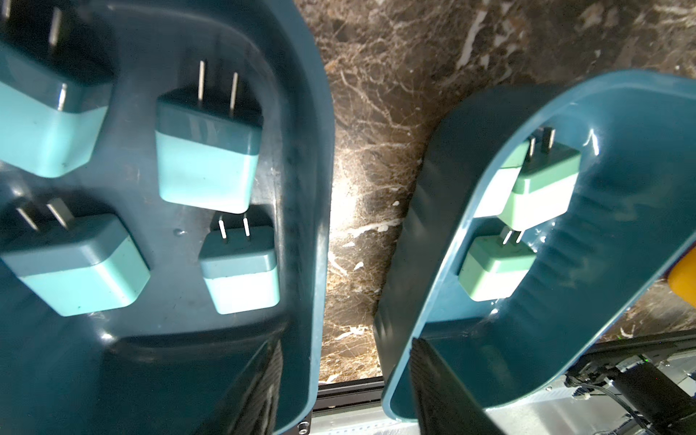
### I want to know how far pixel 578,28 is from the camera. [cm] Spell it out.
Fourteen centimetres

### What is the distance between the camera and pixel 276,215, in cm? Spell it out.
Sixteen centimetres

### Depth to pixel 464,225, please. [cm] Spell it out.
Ten centimetres

